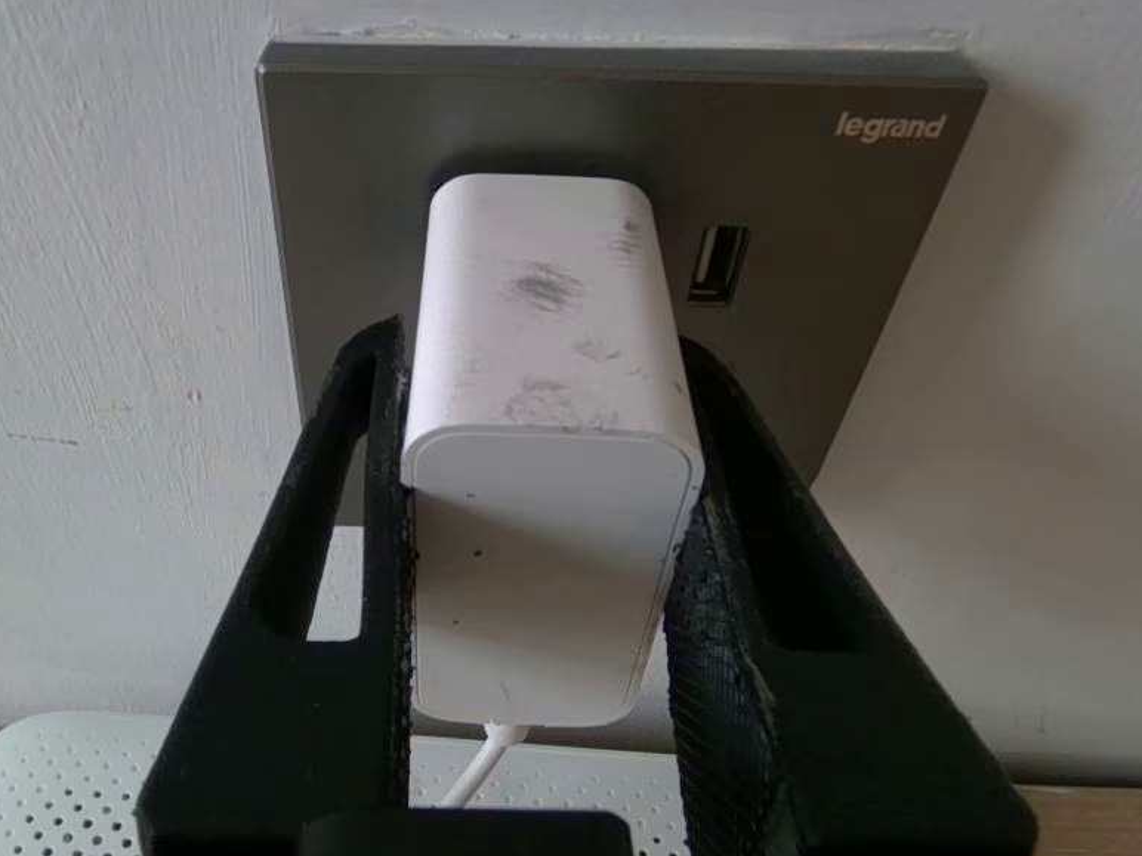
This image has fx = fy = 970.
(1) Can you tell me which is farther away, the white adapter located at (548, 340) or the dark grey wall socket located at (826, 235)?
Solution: The dark grey wall socket.
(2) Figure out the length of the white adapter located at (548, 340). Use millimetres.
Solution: 70 mm.
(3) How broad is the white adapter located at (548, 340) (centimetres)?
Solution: 2.9 cm.
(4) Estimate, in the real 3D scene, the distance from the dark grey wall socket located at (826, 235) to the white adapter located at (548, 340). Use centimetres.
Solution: 4.8 cm.
